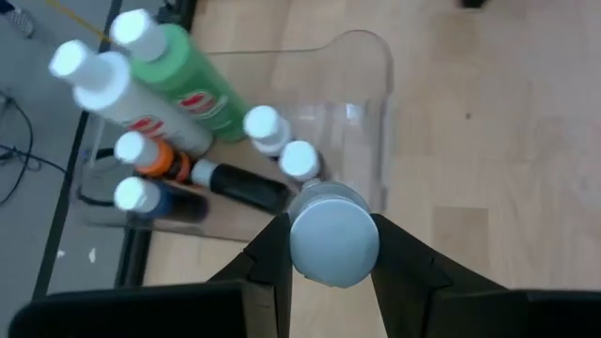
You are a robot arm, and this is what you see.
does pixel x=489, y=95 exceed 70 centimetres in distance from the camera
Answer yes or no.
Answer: No.
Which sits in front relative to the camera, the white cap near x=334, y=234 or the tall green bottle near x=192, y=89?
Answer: The white cap.
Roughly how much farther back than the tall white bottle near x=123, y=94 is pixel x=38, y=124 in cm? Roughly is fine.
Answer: 119 centimetres.
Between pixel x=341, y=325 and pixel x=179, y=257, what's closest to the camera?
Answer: Pixel x=341, y=325.
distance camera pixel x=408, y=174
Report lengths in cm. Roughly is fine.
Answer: 29 centimetres.
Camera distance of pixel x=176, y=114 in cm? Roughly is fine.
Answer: 25 centimetres.
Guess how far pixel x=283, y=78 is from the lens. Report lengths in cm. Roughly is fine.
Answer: 34 centimetres.
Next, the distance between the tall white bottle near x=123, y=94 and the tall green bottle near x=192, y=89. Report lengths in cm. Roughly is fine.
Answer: 5 centimetres.
